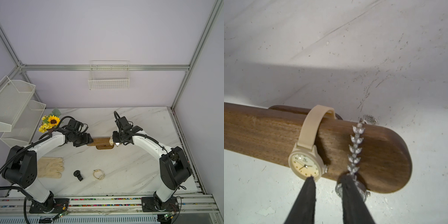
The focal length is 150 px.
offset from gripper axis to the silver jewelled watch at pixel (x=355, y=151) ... right by 0.8 inches and up by 0.1 inches
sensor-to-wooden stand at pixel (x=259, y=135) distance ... 5.9 inches
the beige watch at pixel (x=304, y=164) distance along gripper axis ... 1.1 inches
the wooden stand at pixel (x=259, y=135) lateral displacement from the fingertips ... left by 2.7 inches
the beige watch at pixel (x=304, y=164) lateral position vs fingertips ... left by 0.8 inches
